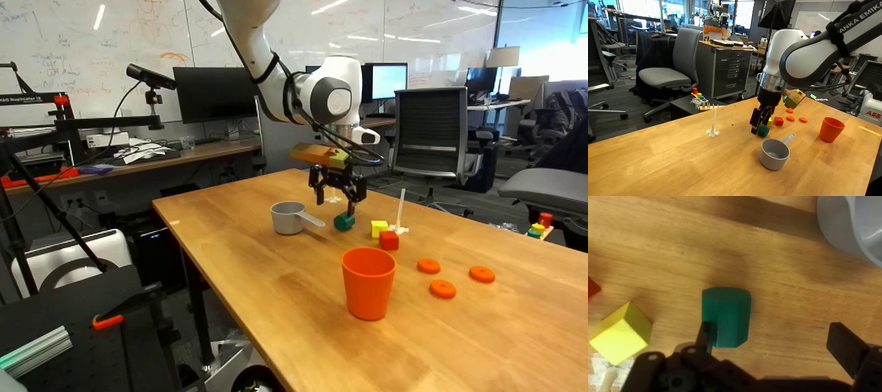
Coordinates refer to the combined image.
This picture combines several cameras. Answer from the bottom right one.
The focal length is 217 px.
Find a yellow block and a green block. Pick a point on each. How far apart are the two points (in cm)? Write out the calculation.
Yellow block: pixel (620, 333), depth ≈ 16.2 cm
Green block: pixel (729, 312), depth ≈ 15.5 cm
Gap across the image ≈ 8.3 cm
Depth gap = 16.2 - 15.5 = 0.7 cm
Straight-line distance = √(gap across the image² + depth gap²) = √(8.3² + 0.7²) = 8.3 cm
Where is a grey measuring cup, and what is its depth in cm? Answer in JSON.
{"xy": [837, 229], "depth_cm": 13.9}
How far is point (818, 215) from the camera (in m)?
0.166
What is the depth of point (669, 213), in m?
0.162
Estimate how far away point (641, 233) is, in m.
0.165
